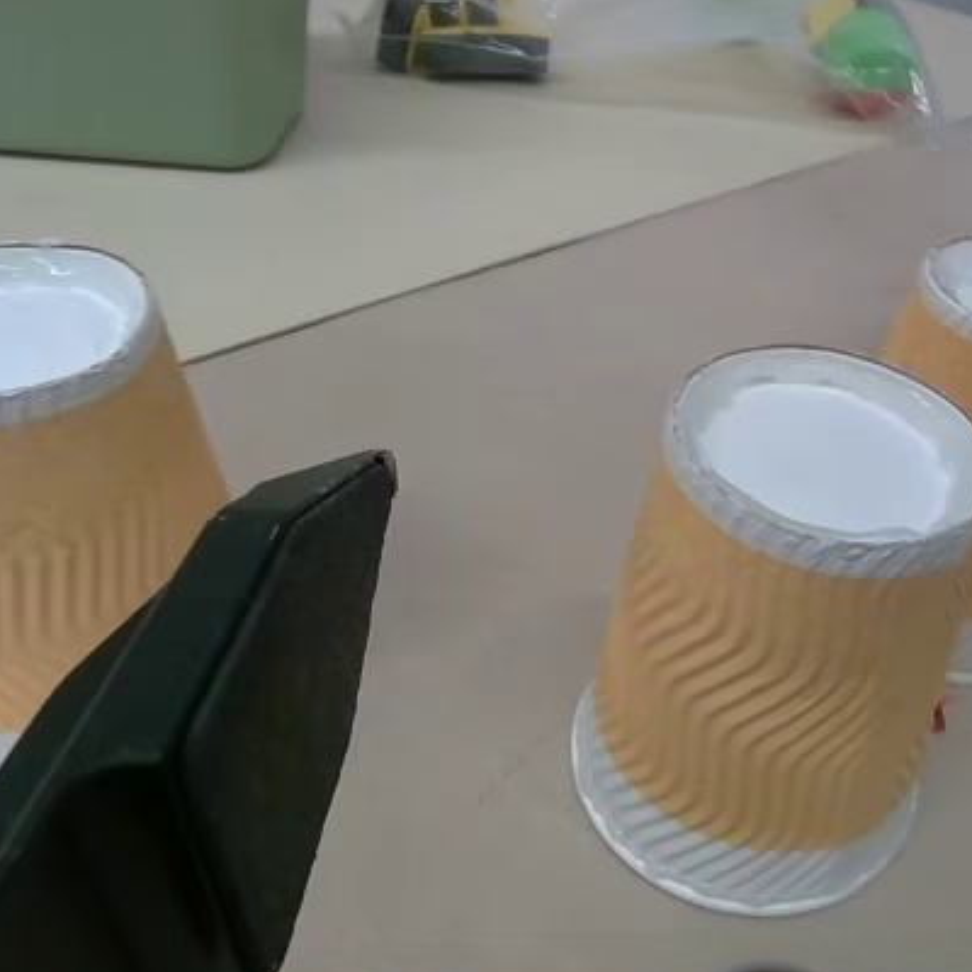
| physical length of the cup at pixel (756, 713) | 109 mm |
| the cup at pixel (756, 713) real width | 60 mm |
